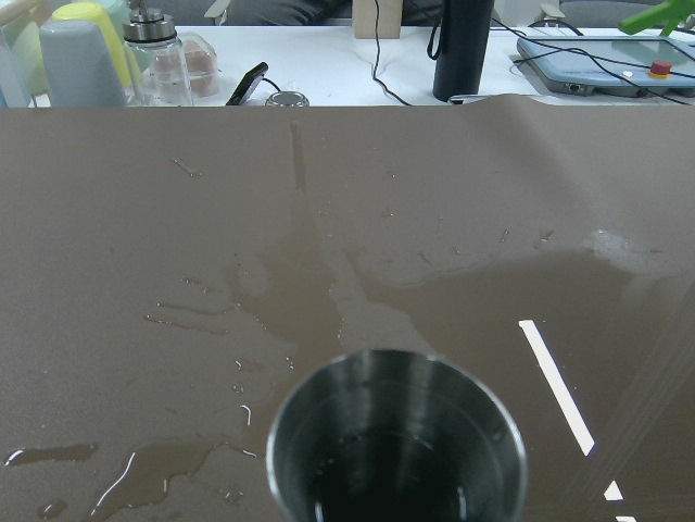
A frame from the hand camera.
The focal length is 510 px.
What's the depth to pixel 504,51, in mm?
987 mm

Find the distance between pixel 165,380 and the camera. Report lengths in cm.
24.3 cm

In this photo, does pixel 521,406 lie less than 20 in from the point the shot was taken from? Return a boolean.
true

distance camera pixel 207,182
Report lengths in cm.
38.5 cm

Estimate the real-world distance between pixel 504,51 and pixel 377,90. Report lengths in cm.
33.9 cm

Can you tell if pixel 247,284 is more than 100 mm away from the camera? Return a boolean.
true

